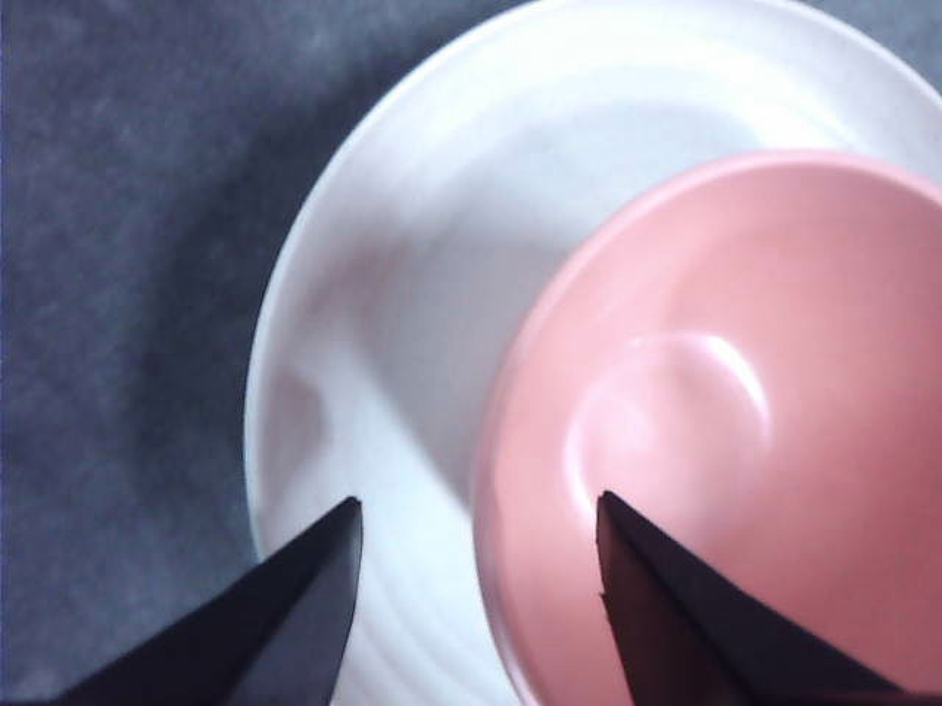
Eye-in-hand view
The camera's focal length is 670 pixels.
[request] How would you describe where the white plate at pixel (564, 106) is, relative to the fingers, on all three gripper axes? (Unit: inches) Positive means right and up and forward.
[reply] [+0.7, +2.8, +2.5]
[request] What's the left-right separation from the fingertips to the bowl at pixel (727, 366)? (Unit: inches) Use signs: + is right.
[reply] +2.4
[request] Along the approach axis, how far is the bowl at pixel (727, 366) ahead of the jaws? (Unit: inches)
[reply] 2.0
